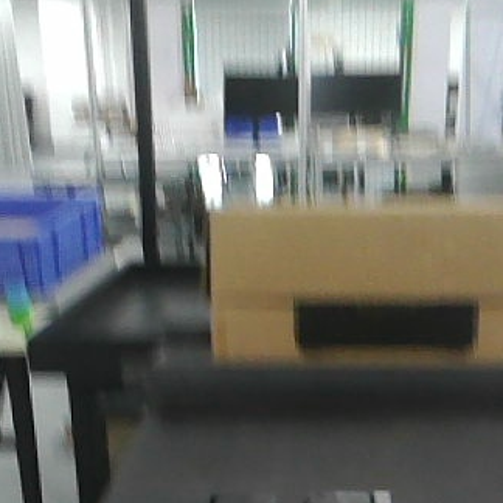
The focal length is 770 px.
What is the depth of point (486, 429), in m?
0.992
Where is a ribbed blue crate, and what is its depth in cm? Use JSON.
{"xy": [31, 241], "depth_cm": 153.1}
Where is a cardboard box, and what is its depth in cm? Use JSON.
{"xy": [404, 266], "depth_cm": 99.1}
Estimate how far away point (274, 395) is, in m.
1.021
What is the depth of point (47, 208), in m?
1.834
